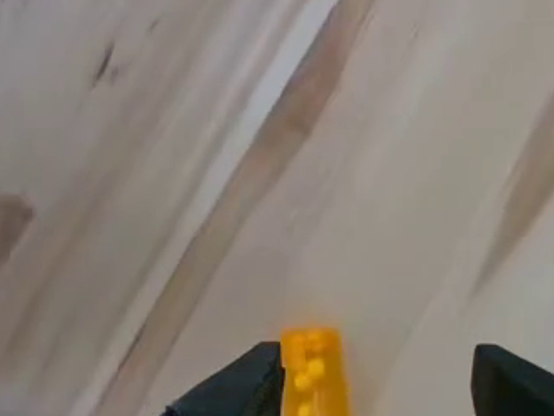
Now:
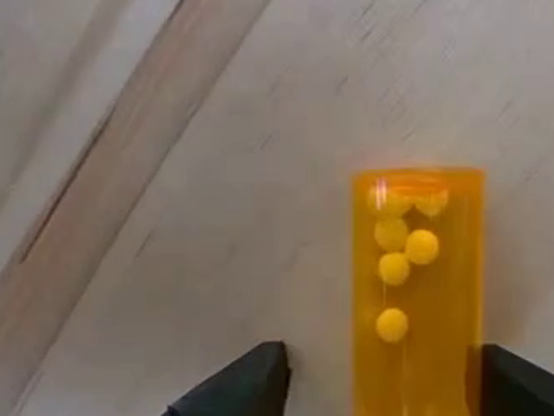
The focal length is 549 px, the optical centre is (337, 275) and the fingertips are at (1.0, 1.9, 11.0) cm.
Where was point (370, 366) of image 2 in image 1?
out of view
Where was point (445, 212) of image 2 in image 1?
[324, 350]
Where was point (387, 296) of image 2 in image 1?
[300, 398]
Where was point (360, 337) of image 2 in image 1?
out of view
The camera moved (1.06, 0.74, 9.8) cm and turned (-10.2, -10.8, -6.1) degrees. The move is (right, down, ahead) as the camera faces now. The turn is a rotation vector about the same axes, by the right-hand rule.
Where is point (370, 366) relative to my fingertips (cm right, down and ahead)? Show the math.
In image 1: out of view, so can't triangulate
Depth by eye ~ 9.9 cm
Right of the camera = (x - centre x) * depth / focal length = (370 - 337) * 9.9 / 549 = 0.6 cm
Down from the camera = (y - centre y) * depth / focal length = (366 - 275) * 9.9 / 549 = 1.6 cm
Offset = (right, down, depth) - fingertips = (0.6, 1.6, 9.9) - (1.0, 1.9, 11.0) = (-0.4, -0.3, -1.1) cm
Between the fingers? yes
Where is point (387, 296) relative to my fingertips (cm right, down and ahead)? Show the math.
In image 1: (300, 398)
Lens distortion: small, but the shift is too small to rely on once the turn is undone
Depth by eye ~ 9.6 cm
Right of the camera = (x - centre x) * depth / focal length = (387 - 337) * 9.6 / 549 = 0.9 cm
Down from the camera = (y - centre y) * depth / focal length = (296 - 275) * 9.6 / 549 = 0.4 cm
Offset = (right, down, depth) - fingertips = (0.9, 0.4, 9.6) - (1.0, 1.9, 11.0) = (-0.1, -1.5, -1.4) cm
Between the fingers? no
